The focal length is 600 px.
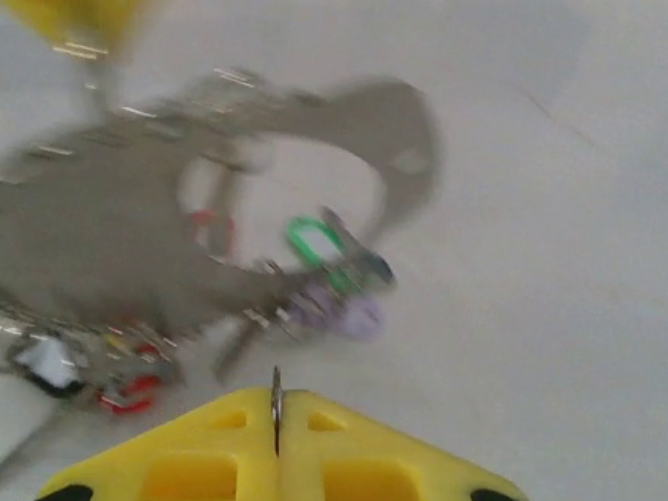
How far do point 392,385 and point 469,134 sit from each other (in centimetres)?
17.0

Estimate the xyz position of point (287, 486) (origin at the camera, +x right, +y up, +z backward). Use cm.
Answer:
(-0.5, -2.5, -6.7)

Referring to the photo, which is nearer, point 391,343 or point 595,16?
point 391,343

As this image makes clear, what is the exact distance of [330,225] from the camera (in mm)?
292

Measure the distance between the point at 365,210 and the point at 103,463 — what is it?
242 millimetres

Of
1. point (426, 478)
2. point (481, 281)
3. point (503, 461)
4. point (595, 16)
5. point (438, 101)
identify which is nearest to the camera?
point (426, 478)

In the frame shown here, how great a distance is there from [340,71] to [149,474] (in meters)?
0.334

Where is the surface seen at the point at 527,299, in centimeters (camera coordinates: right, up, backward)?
(8.7, -2.1, -28.3)

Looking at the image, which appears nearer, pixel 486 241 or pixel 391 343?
pixel 391 343

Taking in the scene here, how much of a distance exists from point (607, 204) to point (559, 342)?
0.099 m

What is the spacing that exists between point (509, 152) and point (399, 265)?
11.1cm

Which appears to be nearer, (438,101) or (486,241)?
(486,241)

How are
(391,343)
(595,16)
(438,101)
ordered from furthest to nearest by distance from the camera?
1. (595,16)
2. (438,101)
3. (391,343)

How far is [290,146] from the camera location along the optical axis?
0.324 meters

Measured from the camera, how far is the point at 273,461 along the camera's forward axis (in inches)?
2.80

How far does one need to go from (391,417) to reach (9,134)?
234 millimetres

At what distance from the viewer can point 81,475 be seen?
0.066 m

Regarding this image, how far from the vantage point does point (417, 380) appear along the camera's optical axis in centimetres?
24.9

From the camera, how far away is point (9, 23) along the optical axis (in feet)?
1.159

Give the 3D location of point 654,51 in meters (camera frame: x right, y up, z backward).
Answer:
(0.227, 0.142, -0.440)

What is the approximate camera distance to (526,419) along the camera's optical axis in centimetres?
24.7

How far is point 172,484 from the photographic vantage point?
2.91 inches

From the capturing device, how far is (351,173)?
317mm
